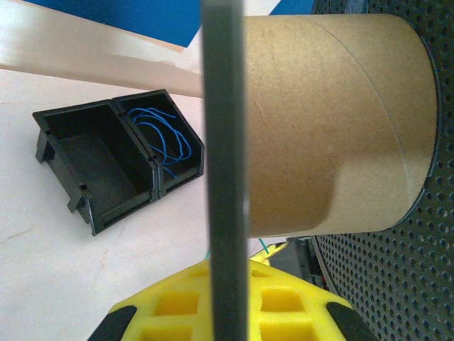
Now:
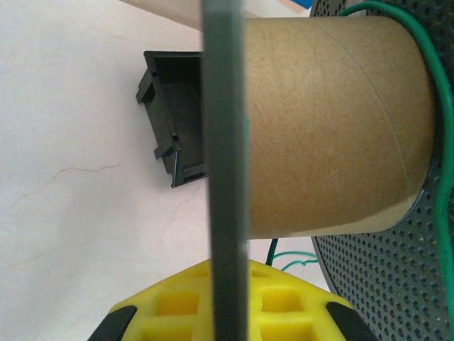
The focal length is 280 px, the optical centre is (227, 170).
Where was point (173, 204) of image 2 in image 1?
[99, 251]
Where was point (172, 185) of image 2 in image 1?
[93, 234]
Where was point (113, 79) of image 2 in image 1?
[6, 146]
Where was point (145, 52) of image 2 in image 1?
[34, 114]
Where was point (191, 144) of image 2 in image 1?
[106, 189]
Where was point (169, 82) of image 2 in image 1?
[69, 136]
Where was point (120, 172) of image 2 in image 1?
[34, 236]
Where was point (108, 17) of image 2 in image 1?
out of view
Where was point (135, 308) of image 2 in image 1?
on the gripper
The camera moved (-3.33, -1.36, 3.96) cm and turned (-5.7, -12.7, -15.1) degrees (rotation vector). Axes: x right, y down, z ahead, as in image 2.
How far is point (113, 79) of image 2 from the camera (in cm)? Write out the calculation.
Same point in image 1: (6, 146)
Lens distortion: small
Corrected for the turn = (6, 146) rotated by (5.7, 12.7, 15.1) degrees = (104, 79)
Shift in x = 104 − 113 = -9 px, too small to triangulate
Depth by eye ≈ 41.3 cm
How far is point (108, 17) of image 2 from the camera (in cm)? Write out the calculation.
Same point in image 1: out of view, so can't triangulate
Depth by eye ≈ 43.4 cm
